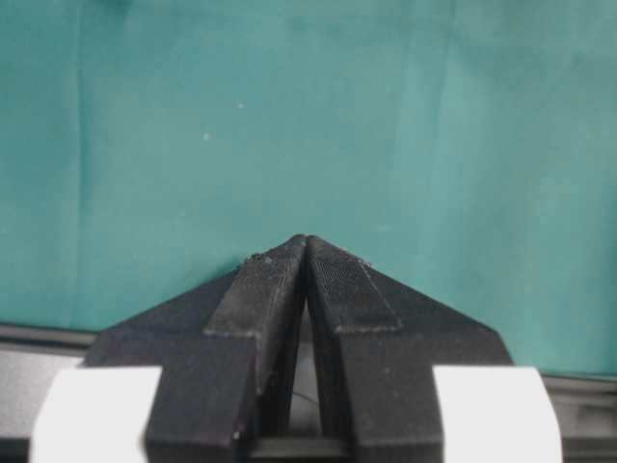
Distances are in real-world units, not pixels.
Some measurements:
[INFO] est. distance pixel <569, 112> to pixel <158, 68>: 9.6 in.
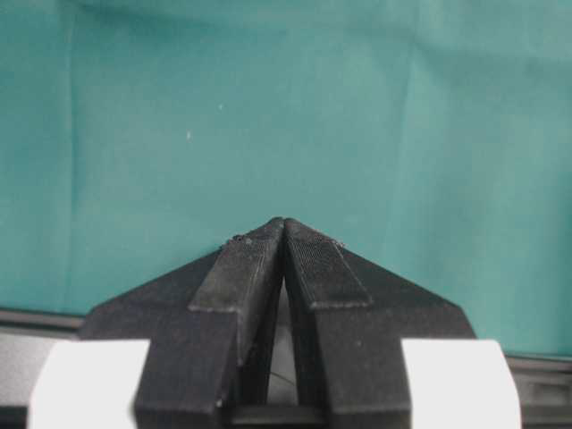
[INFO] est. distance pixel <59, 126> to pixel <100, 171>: 1.8 in.
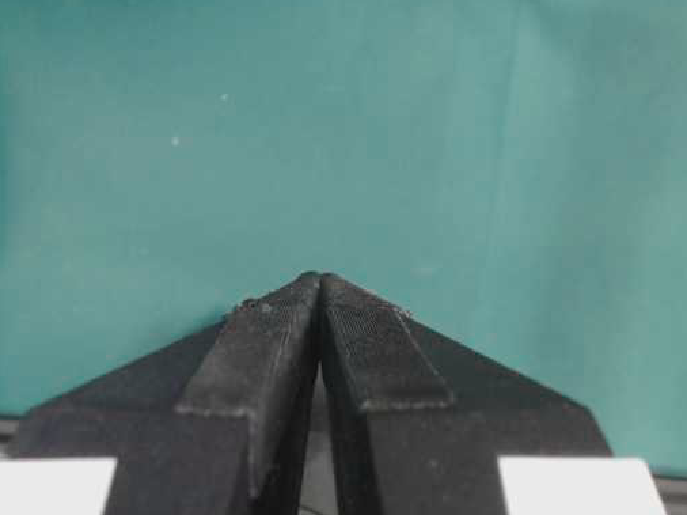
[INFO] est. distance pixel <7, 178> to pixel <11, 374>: 4.1 in.
